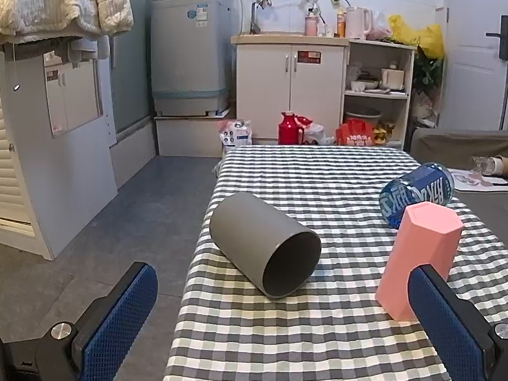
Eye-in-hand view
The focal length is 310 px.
Input: If a visual-servo error is the pink cup at pixel column 420, row 255's pixel position minus the grey cup at pixel column 265, row 242's, does the x part of that error point right or left?
Output: right
Input: If you number the objects in this photo along a horizontal line so that the grey cup at pixel column 265, row 242 gets a smaller number than the pink cup at pixel column 420, row 255, do you start counting from the left or right?
Output: left
Input: If a curtain were drawn across the photo starting from the right edge, would the blue bottle at pixel column 417, row 193 be hidden before the centre is?
Output: yes
Input: Rebuilding this photo as paper cutout layers, should the pink cup at pixel column 420, row 255 be placed in front of the blue bottle at pixel column 417, row 193?
Output: yes
